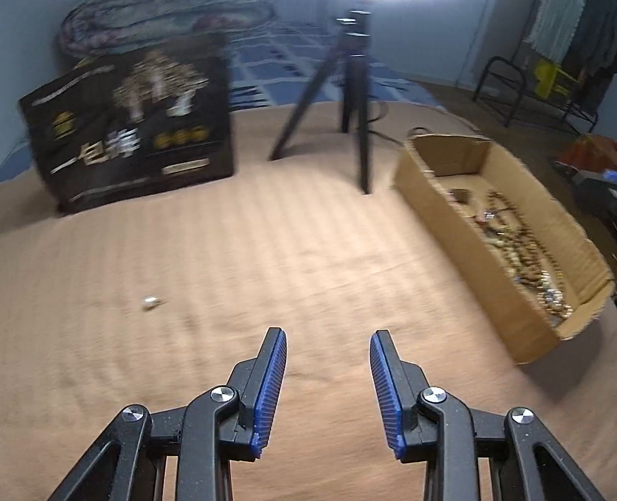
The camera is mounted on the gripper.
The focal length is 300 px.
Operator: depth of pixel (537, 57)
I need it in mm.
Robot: 1298 millimetres
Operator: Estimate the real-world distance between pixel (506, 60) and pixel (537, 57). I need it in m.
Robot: 0.458 metres
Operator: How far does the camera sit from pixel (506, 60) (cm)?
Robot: 123.3 centimetres
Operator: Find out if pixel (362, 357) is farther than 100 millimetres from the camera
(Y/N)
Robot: Y
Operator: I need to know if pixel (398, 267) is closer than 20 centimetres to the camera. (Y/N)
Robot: N
